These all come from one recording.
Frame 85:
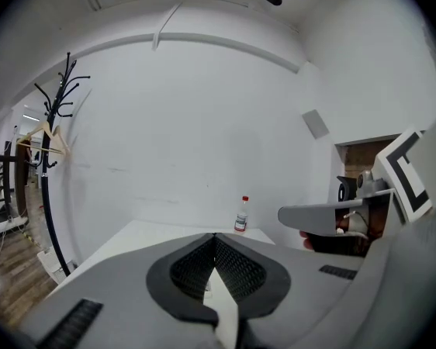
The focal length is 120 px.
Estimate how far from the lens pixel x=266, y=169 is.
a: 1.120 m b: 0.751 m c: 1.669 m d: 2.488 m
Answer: b: 0.751 m
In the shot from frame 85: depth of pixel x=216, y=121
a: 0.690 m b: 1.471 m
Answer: a: 0.690 m
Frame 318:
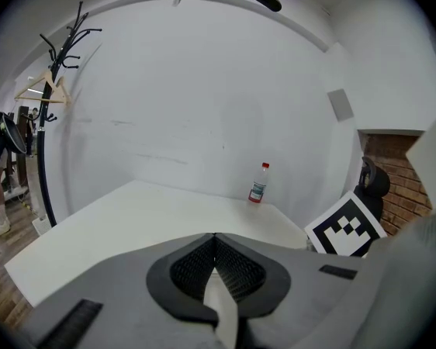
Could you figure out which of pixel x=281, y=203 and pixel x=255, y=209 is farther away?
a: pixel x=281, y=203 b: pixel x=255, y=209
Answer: a: pixel x=281, y=203
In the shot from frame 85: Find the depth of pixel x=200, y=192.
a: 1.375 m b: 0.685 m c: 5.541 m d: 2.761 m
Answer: b: 0.685 m
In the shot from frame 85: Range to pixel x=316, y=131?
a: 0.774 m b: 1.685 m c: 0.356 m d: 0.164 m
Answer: a: 0.774 m
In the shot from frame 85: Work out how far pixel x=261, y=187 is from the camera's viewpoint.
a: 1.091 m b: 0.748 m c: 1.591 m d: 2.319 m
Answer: b: 0.748 m
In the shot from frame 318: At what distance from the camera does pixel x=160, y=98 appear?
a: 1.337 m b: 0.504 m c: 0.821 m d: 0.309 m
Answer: b: 0.504 m
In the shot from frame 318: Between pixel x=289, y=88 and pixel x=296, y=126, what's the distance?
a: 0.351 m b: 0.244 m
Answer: b: 0.244 m
